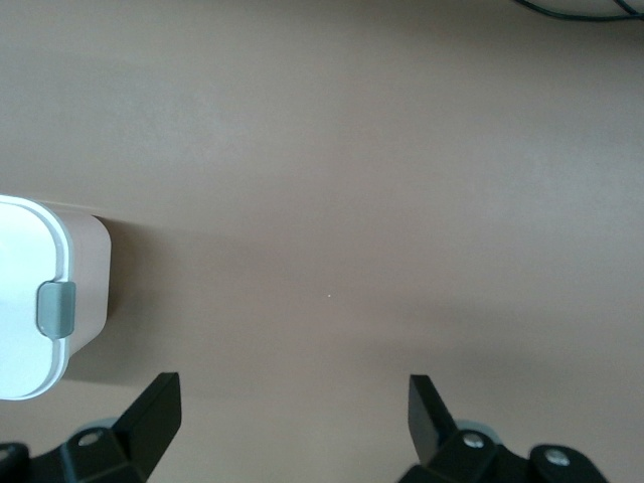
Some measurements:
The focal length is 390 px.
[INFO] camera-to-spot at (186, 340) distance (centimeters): 59
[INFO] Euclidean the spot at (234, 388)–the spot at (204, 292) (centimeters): 16
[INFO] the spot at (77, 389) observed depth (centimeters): 60
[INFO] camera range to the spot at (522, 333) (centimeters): 59
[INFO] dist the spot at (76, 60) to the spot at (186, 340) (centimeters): 44
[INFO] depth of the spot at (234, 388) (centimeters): 60
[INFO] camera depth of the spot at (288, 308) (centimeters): 59
